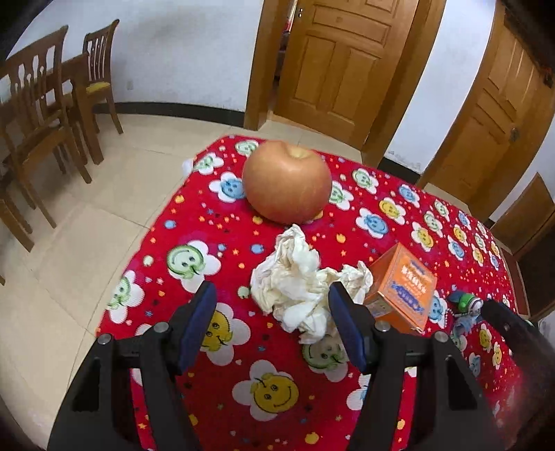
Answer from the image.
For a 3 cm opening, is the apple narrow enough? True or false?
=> False.
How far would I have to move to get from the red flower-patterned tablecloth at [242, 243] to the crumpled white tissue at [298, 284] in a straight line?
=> 6.5 cm.
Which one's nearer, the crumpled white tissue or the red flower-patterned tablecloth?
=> The crumpled white tissue.
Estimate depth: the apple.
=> 14.6 cm.
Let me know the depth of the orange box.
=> 10.7 cm.
